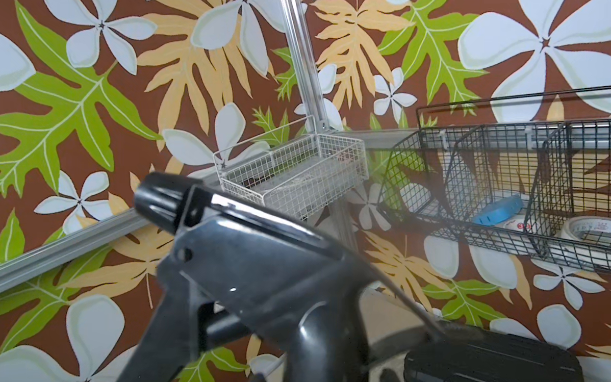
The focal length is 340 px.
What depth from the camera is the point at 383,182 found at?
746 mm

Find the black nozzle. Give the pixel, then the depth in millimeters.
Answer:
[255,280], 97 millimeters

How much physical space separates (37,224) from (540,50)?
73.7cm

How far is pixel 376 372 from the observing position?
595mm

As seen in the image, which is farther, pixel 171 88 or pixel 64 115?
pixel 171 88

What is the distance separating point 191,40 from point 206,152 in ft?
0.63

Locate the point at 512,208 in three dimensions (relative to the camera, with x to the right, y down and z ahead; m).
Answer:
(0.285, 0.023, 0.460)

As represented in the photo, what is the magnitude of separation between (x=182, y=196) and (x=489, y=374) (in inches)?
22.65

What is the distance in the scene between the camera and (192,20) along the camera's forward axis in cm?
63.2

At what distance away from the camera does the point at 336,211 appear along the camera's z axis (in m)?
0.88

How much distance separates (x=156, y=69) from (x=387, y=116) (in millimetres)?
425

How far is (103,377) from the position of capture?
0.59 m

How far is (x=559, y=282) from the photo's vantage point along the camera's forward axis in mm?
535

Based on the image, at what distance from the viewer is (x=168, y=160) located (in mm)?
628

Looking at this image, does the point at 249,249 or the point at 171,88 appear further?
the point at 171,88

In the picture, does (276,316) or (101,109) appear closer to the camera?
(276,316)

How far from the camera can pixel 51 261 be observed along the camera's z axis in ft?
1.69

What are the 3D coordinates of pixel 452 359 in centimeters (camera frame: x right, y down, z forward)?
(24.3, 26.0, 55.2)
